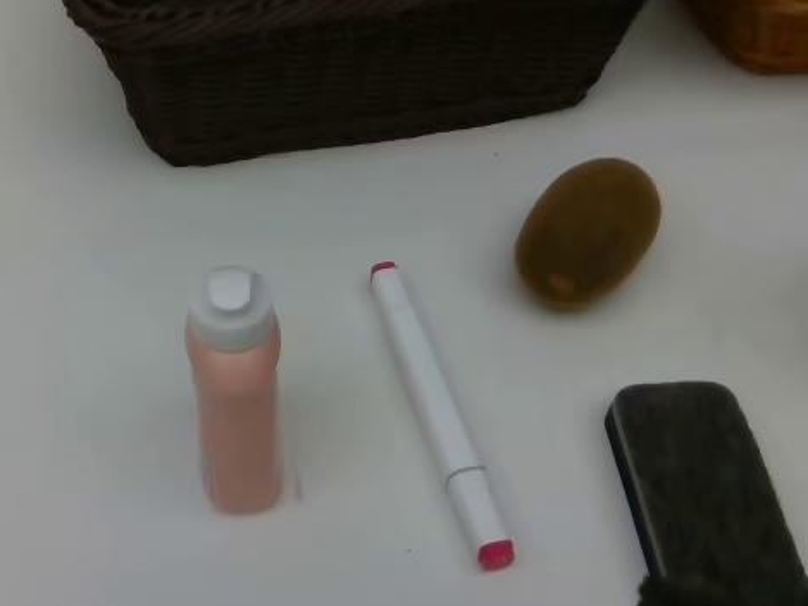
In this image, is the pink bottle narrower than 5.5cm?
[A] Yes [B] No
A
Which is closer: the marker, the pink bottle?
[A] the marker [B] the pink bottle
B
